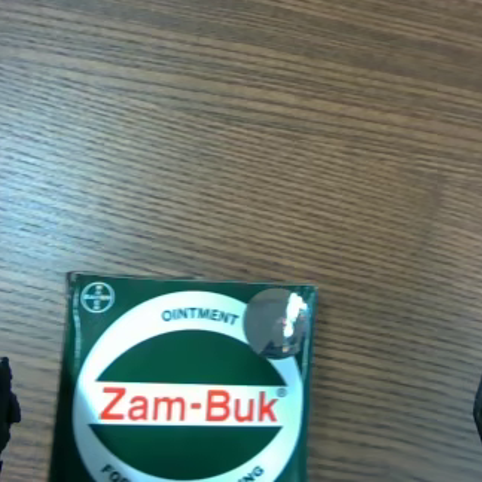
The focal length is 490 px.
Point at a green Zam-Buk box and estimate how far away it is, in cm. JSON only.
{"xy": [185, 380], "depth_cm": 11.8}
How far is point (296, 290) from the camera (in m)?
0.127
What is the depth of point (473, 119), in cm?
16.7
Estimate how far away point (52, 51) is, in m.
0.154
